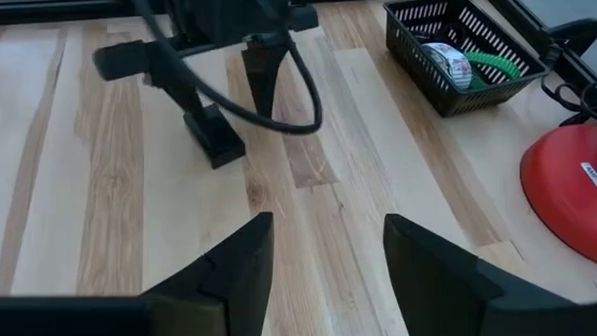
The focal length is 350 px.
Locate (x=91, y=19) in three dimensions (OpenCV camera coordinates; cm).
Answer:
(-25.9, -18.5, 43.3)

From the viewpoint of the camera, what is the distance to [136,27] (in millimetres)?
429

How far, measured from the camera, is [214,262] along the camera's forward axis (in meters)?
0.07

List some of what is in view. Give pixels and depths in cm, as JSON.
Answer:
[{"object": "black tray", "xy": [425, 22], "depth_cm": 43.3}, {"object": "silvery roll", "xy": [447, 61], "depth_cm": 34.4}, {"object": "green cylinder", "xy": [491, 61], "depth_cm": 36.7}]

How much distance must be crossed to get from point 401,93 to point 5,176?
0.39 meters

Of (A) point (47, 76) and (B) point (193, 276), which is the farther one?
(A) point (47, 76)

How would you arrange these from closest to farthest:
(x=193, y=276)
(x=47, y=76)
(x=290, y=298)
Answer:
(x=193, y=276) < (x=290, y=298) < (x=47, y=76)

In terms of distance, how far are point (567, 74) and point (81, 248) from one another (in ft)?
1.78

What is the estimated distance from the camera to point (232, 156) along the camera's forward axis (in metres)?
0.32

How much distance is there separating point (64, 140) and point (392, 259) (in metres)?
0.34

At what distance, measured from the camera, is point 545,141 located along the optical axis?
0.33 metres

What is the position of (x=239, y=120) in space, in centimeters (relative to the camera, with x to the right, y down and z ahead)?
(-5.9, -4.8, 35.4)

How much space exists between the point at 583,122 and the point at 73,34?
0.58m

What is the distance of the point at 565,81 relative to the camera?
1.377 feet

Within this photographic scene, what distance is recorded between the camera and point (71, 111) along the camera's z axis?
0.35 meters

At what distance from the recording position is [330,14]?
473mm

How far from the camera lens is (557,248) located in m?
0.30
